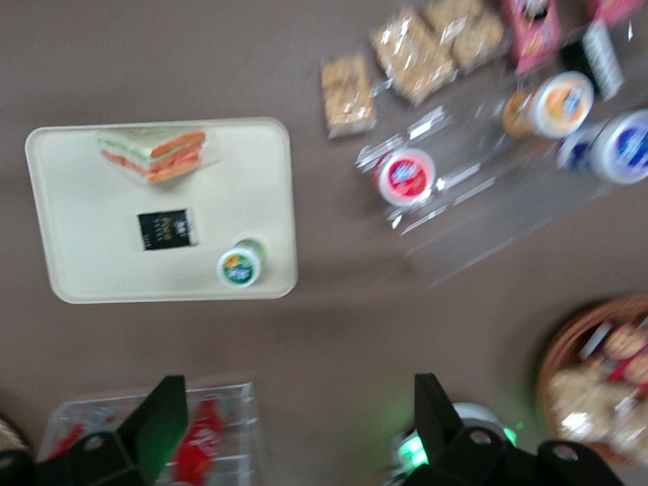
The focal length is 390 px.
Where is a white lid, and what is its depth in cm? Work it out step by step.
Position in the image: (563, 100)
Endpoints: (535, 93), (587, 114)
Span in pixels = sqrt((587 - 535)^2 + (114 - 93)^2) = 56 px
Physical span ≈ 5.9 cm
Distance from the camera = focal length * physical span / span in pixels = 390 * 5.9 / 56 = 41.1 cm
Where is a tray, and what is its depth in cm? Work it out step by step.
Position in the image: (237, 197)
Endpoints: (38, 218), (291, 207)
Span in pixels = sqrt((291 - 38)^2 + (218 - 207)^2) = 253 px
Physical span ≈ 38.3 cm
Distance from the camera = focal length * physical span / span in pixels = 390 * 38.3 / 253 = 59.0 cm
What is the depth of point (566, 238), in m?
0.60
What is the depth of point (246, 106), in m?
0.56
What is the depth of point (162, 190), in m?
0.58
